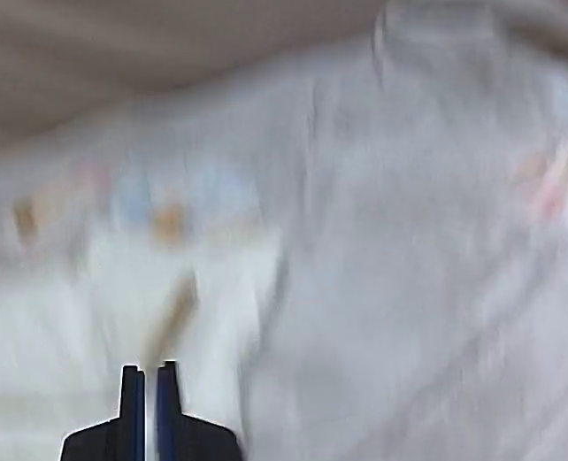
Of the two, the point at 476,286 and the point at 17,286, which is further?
the point at 17,286

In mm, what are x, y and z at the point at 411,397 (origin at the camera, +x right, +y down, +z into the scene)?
(82, 99, 318)

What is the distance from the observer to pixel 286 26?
72.5cm

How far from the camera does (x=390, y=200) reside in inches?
20.11

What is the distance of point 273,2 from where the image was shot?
70.1cm

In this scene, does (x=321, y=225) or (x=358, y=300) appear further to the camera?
(x=321, y=225)

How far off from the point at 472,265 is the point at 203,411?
231 millimetres

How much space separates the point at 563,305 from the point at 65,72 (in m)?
0.680

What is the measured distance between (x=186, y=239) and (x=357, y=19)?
416mm

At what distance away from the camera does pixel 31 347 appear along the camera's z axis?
424mm

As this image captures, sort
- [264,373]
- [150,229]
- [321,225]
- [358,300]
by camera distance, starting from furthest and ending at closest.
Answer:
[150,229] > [321,225] > [358,300] > [264,373]

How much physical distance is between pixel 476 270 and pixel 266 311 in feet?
0.548

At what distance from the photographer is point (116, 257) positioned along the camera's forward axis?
0.529 meters

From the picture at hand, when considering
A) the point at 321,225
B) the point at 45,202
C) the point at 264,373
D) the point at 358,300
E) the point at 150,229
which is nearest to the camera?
the point at 264,373

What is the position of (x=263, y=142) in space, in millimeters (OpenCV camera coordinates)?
(-23, -103, 640)

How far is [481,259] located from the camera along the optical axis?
414 mm

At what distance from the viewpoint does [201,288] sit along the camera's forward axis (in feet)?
1.479

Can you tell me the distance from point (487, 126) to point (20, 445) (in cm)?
52.4

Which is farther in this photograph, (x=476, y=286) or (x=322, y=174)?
(x=322, y=174)

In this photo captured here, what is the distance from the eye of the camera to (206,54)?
733 millimetres

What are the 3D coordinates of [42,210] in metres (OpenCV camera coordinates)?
(-0.305, -0.027, 0.647)

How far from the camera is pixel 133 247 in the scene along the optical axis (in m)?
0.543

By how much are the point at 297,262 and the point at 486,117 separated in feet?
0.892
